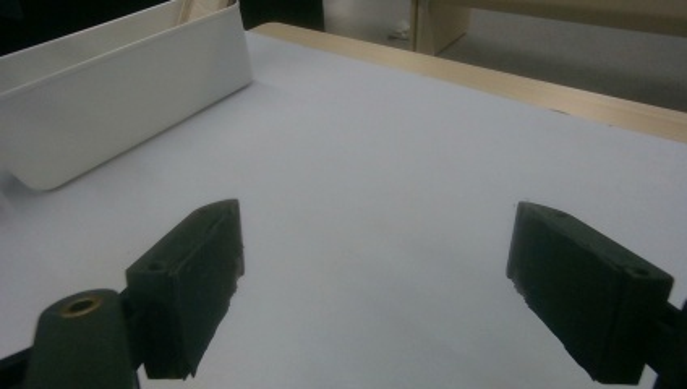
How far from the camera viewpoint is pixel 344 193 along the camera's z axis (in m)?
0.297

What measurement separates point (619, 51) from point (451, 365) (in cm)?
228.6

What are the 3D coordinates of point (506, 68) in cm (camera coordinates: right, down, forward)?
(83.0, -63.8, 178.2)

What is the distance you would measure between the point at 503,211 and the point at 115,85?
0.358m

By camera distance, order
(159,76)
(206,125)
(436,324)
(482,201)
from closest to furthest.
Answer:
(436,324)
(482,201)
(159,76)
(206,125)

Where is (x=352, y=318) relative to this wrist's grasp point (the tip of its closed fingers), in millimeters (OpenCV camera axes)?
(-3, 70, 105)

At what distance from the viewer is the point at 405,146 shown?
1.097 feet

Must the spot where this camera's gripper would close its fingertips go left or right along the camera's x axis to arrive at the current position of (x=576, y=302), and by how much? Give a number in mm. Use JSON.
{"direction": "right", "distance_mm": 42}

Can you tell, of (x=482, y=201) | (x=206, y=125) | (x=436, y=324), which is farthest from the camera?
(x=206, y=125)

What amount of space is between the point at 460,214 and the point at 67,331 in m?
0.252

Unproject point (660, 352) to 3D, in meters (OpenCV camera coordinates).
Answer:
(0.057, 0.029, 0.064)

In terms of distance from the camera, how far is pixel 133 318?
0.209 ft

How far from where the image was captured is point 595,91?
156.7cm

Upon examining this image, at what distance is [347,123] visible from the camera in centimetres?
37.0

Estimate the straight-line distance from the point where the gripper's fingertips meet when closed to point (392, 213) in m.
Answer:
0.166

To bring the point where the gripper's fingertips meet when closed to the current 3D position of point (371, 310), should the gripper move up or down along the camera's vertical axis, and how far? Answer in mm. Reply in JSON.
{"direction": "down", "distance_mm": 66}

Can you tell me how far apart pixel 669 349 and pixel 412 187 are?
235 mm

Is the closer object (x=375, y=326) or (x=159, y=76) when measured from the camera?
(x=375, y=326)

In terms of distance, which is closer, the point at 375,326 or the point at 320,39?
the point at 375,326

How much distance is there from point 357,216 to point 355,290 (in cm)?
6.6

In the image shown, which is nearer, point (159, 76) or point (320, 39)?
point (159, 76)

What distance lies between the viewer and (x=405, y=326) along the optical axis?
21.0 centimetres

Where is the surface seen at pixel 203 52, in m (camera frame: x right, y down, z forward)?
(-0.150, -0.153, 0.378)

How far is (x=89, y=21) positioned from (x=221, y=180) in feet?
2.696

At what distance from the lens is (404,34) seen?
2183 millimetres

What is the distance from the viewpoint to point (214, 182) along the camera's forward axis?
1.056 ft

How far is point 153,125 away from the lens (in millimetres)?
370
